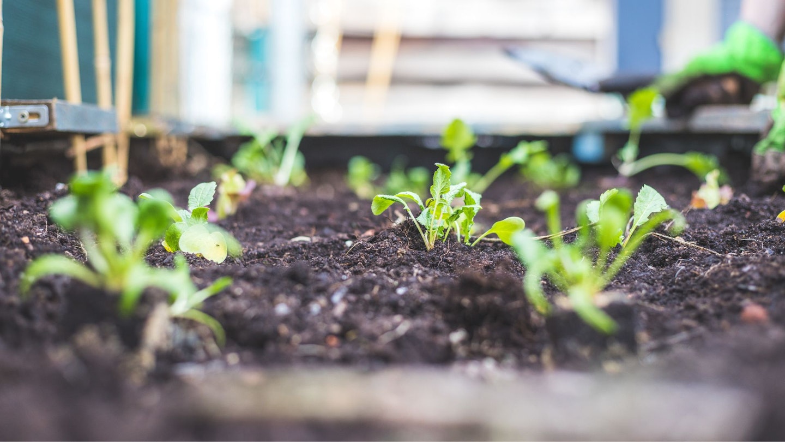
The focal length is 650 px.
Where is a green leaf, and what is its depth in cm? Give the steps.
Position in the image: (533, 267)
Edges: (525, 230), (543, 314)
Size in pixels = √((543 − 525)² + (314 − 230)²) = 86 px
Physical size ≈ 4.1 cm
Distance from the camera = focal length × physical size / size in pixels = 650 × 4.1 / 86 = 31.0 cm
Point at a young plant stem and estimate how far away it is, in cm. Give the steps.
Position in the image: (652, 163)
Edges: (619, 169), (685, 157)
Size in pixels = √((685 − 619)² + (169 − 157)²) = 67 px
Physical size ≈ 7.1 cm
Distance from the camera = focal length × physical size / size in pixels = 650 × 7.1 / 67 = 68.9 cm
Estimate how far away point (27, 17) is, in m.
0.55
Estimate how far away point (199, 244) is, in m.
0.38
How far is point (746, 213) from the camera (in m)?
0.47
